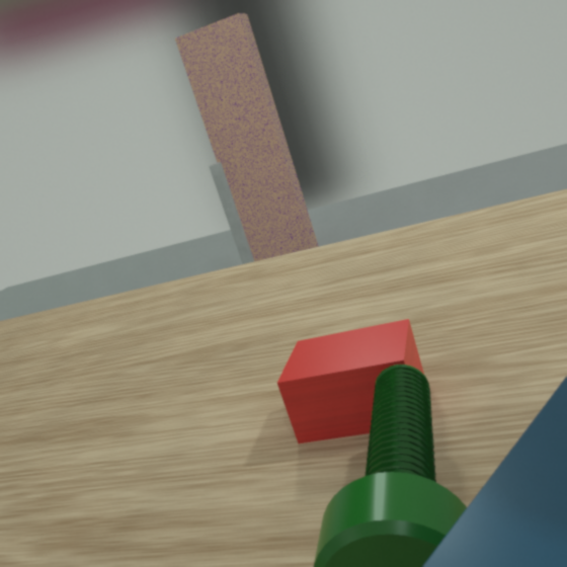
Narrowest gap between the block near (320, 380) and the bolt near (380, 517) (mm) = 4 millimeters
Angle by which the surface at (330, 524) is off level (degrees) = 39 degrees
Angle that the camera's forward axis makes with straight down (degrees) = 75 degrees
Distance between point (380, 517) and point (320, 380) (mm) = 104 millimeters
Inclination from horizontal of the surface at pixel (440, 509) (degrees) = 45 degrees
